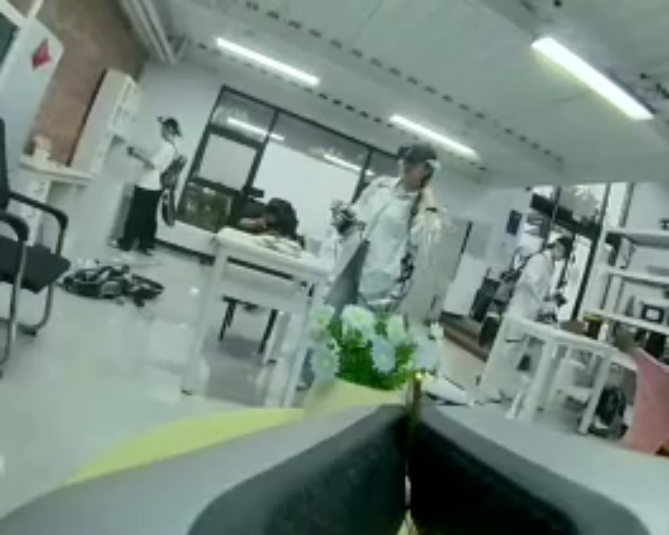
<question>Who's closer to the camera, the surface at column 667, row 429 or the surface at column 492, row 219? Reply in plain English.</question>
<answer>Should be the surface at column 667, row 429.</answer>
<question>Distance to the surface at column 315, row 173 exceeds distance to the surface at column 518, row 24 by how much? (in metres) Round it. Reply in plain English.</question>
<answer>That's about 2.9 m.</answer>
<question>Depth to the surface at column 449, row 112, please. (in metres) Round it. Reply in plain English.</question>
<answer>Looks like 4.6 m.</answer>
